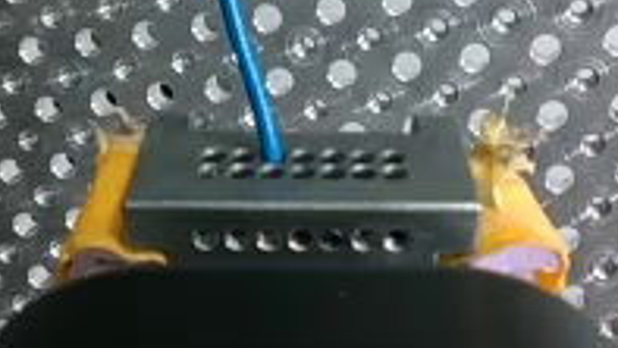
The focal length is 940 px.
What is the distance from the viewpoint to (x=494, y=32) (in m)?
0.302

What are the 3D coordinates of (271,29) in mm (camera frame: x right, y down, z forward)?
(-13, -48, 312)

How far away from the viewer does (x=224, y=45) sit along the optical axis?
296mm

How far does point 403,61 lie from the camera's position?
1.021ft

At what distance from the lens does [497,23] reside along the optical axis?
30.0 cm

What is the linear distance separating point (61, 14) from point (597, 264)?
198 millimetres

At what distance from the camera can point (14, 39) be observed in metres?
0.309

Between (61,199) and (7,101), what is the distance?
3.8cm

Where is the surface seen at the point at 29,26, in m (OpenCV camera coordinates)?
(-0.091, -0.048, 0.306)

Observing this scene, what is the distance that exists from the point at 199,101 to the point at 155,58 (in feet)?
0.065

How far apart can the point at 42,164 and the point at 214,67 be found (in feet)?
0.238

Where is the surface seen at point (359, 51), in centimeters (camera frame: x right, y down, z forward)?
(1.7, -4.1, 31.2)

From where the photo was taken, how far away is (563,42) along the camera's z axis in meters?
0.298

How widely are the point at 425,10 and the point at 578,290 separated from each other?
11.1 centimetres

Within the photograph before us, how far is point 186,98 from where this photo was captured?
305 millimetres

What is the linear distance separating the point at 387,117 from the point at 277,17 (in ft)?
0.165

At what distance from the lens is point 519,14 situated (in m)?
0.298

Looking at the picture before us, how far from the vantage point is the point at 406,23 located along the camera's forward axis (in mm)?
306
